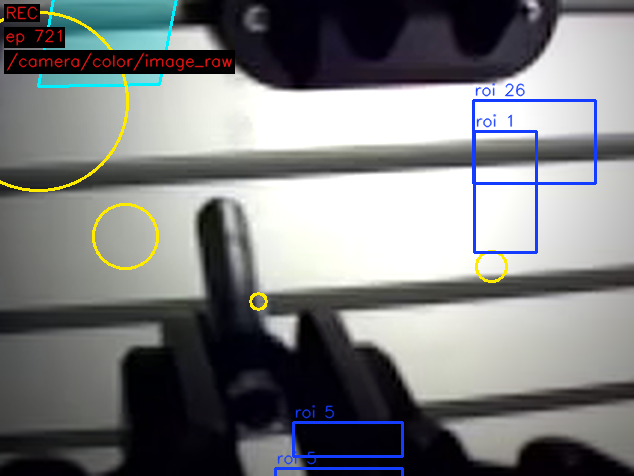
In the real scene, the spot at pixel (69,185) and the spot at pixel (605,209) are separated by 180 mm, point to point.
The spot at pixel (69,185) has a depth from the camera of 346 mm.
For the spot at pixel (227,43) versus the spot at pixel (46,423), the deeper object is the spot at pixel (46,423).
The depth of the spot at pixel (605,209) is 385 mm.
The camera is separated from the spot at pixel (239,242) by 201 mm.
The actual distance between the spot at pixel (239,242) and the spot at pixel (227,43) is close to 134 mm.
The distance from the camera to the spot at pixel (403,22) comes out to 301 mm.
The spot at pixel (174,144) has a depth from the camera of 343 mm.
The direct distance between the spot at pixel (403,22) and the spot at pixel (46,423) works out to 186 mm.
